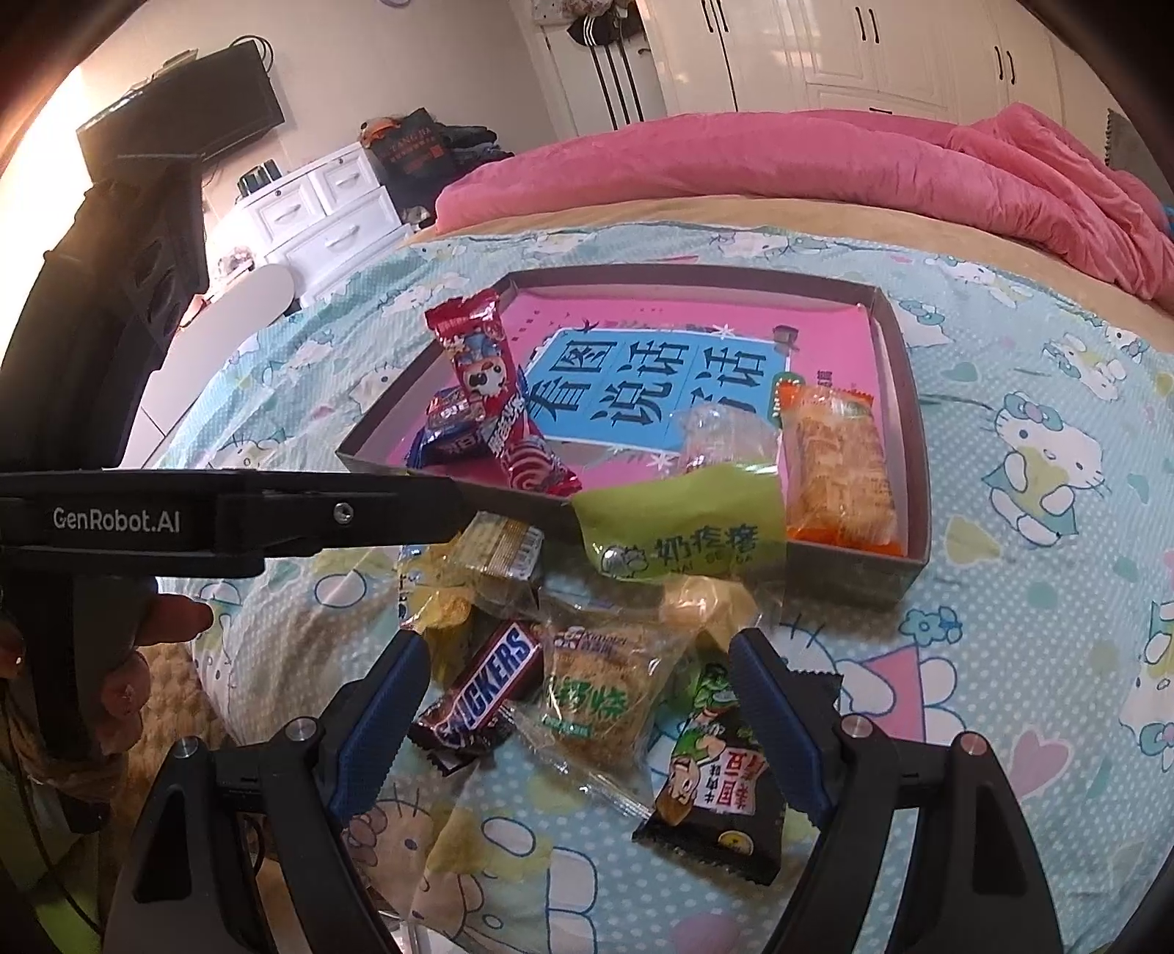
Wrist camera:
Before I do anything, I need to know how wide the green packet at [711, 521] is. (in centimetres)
Close to 3.5 centimetres.
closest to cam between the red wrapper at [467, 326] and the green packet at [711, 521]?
The green packet sits closer.
